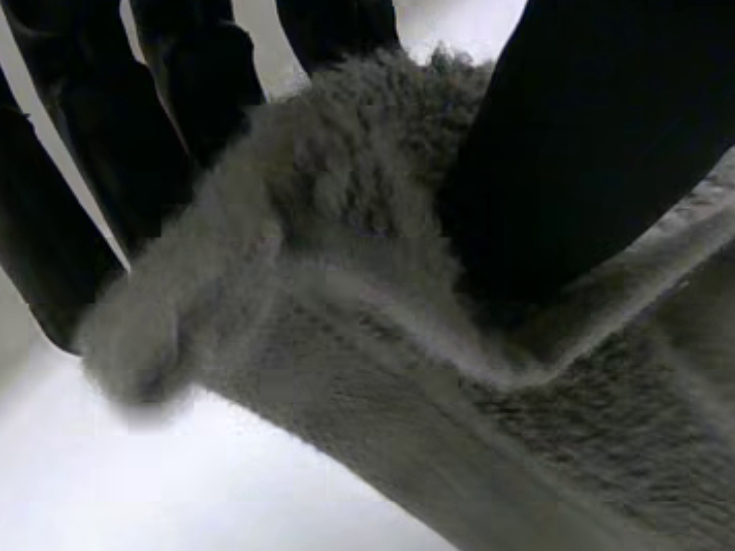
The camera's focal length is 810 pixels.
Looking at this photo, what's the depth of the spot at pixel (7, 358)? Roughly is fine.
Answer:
Roughly 0.56 m.
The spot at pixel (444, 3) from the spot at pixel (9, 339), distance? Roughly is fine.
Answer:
Roughly 0.48 m.
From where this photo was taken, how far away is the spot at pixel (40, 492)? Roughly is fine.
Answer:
Roughly 0.43 m.
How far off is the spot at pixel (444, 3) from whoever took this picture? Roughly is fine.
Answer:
Roughly 0.77 m.
